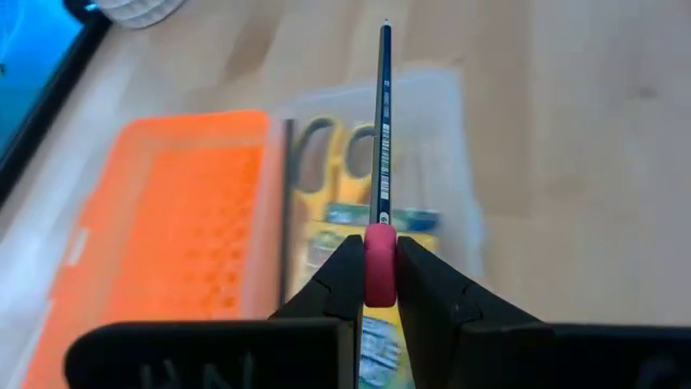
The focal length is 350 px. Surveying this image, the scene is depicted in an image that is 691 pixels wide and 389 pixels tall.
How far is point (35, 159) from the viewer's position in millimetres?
409

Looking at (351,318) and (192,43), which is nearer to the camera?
(351,318)

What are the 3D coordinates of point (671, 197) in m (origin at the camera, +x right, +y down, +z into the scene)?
(0.176, -0.001, 0.188)

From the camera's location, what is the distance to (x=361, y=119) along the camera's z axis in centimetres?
26.1

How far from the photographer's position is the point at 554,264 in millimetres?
193

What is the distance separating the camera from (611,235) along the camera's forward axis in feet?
0.622

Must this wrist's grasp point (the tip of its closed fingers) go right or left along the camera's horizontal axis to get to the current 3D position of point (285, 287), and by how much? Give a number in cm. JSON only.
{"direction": "left", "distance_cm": 5.1}

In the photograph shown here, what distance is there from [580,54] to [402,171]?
149 mm

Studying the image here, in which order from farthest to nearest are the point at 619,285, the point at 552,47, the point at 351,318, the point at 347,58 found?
the point at 347,58 → the point at 552,47 → the point at 619,285 → the point at 351,318

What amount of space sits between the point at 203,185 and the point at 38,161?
26.6 cm

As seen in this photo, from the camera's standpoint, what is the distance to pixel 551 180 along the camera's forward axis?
21.2cm

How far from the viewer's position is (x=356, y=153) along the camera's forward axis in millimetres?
254

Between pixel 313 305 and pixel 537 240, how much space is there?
0.178 metres

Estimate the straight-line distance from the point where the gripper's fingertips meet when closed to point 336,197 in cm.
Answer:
12.8

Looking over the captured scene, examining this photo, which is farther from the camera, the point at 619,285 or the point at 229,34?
the point at 229,34

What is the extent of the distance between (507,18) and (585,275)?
0.666 ft

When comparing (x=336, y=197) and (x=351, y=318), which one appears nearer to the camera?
(x=351, y=318)

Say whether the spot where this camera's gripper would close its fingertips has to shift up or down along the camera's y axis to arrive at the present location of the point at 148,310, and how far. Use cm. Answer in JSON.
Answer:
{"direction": "down", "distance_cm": 6.5}

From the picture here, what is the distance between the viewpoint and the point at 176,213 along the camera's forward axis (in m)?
0.292

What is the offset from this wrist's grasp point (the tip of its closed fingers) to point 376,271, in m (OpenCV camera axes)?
(-0.002, 0.001, -0.012)

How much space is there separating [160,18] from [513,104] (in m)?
0.445

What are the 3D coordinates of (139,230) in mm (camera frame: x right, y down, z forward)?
(-175, 27, 291)

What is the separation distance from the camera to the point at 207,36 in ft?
1.315

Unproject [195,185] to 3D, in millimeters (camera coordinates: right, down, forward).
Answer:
(-131, -11, 298)

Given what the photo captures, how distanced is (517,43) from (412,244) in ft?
0.766

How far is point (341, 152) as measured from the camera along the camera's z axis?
0.251 m

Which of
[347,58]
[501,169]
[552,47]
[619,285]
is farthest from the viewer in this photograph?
[347,58]
